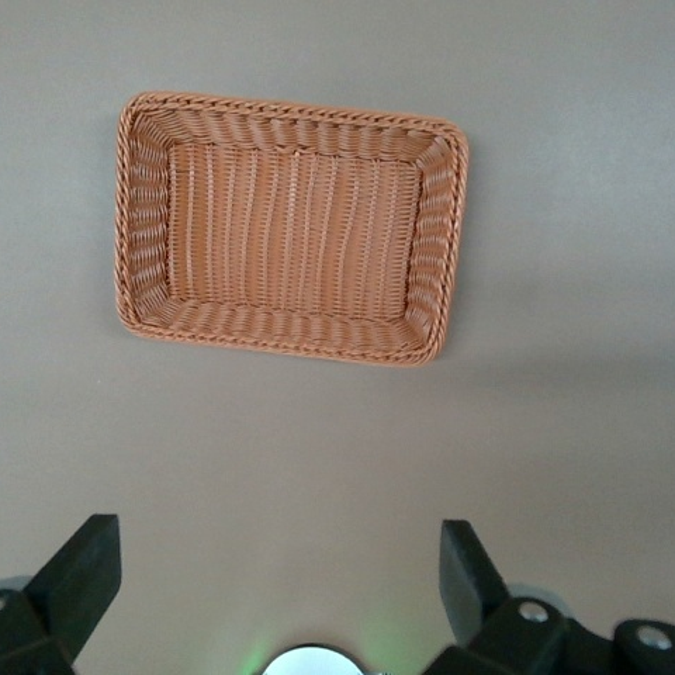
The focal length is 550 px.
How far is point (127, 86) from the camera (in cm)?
57.8
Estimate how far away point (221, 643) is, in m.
0.719
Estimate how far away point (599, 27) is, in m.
0.545
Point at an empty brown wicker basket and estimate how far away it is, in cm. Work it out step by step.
Position in the image: (284, 106)
Edges: (117, 212), (458, 245)
Size in the image = √((458 − 117)² + (245 − 212)²) = 343 px
Physical size ≈ 34.3 cm
Depth = focal length × physical size / size in the image = 550 × 34.3 / 343 = 55.0 cm
